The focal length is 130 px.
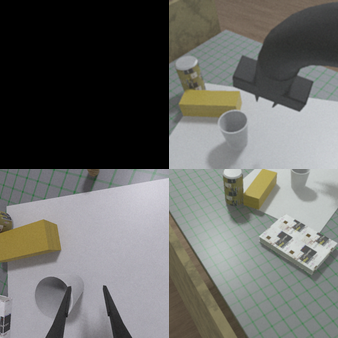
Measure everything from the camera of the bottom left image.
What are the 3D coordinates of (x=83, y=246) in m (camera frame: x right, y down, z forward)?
(-0.003, -0.016, 0.270)

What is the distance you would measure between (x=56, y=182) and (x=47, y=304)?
263mm

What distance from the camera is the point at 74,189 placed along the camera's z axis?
0.278 meters

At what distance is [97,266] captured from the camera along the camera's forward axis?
26.0 centimetres

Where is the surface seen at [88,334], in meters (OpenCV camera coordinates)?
(0.008, 0.171, 0.268)

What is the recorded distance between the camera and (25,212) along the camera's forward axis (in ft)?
1.044

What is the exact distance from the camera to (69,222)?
27.9cm

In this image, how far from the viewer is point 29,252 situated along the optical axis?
0.255 m

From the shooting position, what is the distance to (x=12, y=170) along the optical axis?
1.101ft

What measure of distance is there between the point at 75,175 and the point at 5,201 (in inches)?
8.16

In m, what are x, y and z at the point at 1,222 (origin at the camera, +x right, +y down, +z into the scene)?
(-0.195, -0.072, 0.299)

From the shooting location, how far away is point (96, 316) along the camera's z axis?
26.2cm

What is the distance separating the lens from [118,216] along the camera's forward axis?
24.6 cm

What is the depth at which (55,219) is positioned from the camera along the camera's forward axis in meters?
0.291
